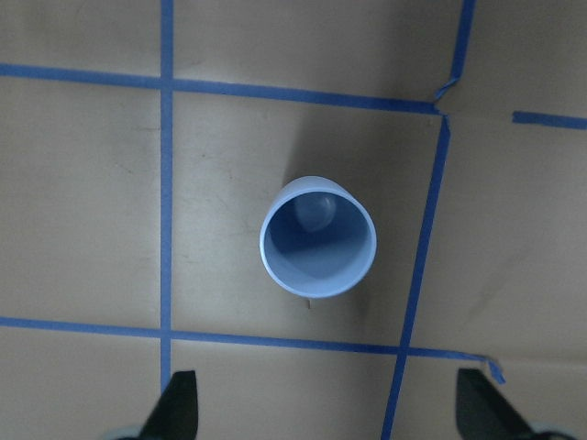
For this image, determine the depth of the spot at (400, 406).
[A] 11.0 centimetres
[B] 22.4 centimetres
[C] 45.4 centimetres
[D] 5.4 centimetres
[C]

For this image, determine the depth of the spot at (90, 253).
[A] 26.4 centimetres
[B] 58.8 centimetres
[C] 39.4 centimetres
[C]

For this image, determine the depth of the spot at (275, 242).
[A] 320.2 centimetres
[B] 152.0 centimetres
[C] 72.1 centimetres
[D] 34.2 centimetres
[D]

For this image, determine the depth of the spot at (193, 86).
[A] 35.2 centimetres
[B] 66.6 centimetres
[A]

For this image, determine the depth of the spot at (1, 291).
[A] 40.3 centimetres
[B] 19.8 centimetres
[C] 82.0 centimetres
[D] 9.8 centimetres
[A]

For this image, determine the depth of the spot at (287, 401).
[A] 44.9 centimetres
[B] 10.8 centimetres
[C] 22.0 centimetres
[A]

